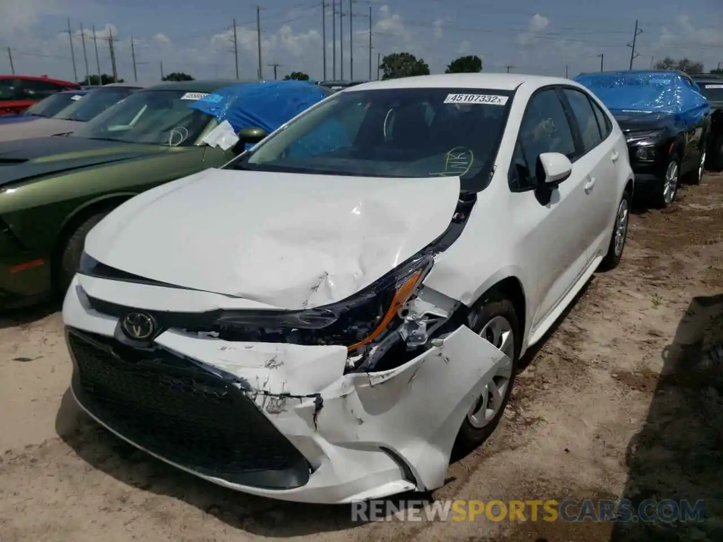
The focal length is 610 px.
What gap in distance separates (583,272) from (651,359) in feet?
2.25

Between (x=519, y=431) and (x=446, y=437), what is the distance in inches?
30.2

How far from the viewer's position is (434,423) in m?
2.25

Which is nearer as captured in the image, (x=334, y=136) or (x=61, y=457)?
(x=61, y=457)

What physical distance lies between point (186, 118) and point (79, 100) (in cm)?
323

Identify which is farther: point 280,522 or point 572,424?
point 572,424

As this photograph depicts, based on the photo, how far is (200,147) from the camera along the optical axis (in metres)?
4.92

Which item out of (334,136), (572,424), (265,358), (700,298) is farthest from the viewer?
(700,298)

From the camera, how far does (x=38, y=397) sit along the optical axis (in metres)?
3.24

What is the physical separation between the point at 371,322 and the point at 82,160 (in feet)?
10.1

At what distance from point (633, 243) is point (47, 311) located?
5.26 metres

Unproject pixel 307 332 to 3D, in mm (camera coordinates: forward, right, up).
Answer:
(2082, -183, -208)

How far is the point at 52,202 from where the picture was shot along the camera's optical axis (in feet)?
12.7

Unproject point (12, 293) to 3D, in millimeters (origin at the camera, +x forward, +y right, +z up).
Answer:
(3830, -2180, -139)

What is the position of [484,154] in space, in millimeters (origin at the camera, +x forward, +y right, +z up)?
(2965, 597, 564)

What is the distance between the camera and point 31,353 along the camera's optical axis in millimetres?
3717

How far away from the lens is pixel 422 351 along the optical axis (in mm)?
2162

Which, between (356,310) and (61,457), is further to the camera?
(61,457)

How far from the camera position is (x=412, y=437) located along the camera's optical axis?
221 cm

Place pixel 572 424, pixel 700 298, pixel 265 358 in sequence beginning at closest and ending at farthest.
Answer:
pixel 265 358, pixel 572 424, pixel 700 298

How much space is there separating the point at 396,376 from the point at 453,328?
0.32 meters

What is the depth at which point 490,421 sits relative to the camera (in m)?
2.79

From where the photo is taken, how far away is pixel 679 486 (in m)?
2.53
